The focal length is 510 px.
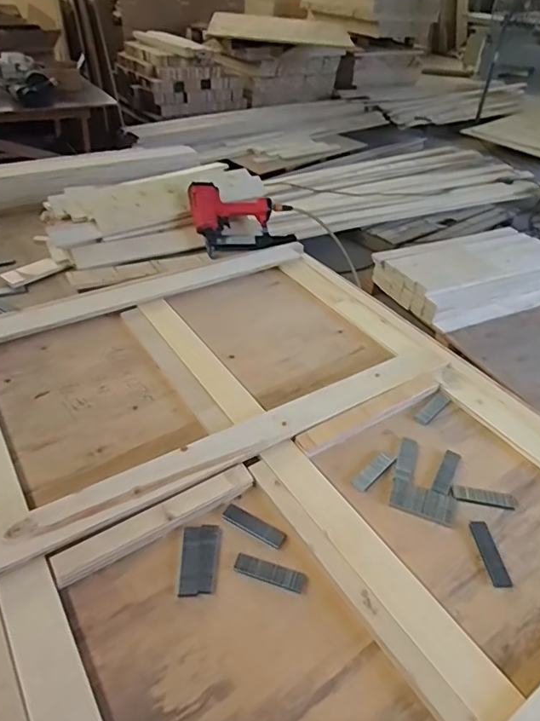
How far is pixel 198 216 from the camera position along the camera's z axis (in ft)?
4.944

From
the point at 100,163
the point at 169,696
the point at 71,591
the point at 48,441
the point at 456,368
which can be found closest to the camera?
the point at 169,696

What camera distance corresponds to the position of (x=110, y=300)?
1229 millimetres

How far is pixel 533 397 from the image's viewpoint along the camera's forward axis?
6.162ft

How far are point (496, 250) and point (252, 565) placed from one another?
221.5 cm

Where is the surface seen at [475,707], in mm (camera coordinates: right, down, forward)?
(251, 421, 645)

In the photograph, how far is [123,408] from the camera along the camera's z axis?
3.267 ft

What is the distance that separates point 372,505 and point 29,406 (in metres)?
0.667

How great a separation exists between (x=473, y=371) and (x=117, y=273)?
911 millimetres

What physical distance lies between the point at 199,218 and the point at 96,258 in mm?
331

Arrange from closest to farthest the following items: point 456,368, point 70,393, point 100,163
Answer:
point 70,393 < point 456,368 < point 100,163

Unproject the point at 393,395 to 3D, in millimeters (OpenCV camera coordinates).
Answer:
(254, 70, 1061)

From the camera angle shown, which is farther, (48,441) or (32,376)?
(32,376)

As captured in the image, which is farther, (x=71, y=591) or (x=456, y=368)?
(x=456, y=368)

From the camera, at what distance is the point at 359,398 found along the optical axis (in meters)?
1.034

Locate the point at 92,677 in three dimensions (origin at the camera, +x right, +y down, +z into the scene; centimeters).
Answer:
(-22.3, 39.6, 65.5)

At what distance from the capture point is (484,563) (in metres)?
0.809

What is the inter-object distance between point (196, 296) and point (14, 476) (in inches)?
24.72

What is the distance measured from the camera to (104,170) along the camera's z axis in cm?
171.1

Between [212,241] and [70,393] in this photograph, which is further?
[212,241]

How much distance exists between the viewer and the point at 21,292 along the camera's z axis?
1267 mm

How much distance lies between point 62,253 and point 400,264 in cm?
150.7

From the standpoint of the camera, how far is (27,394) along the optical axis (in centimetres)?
100.4
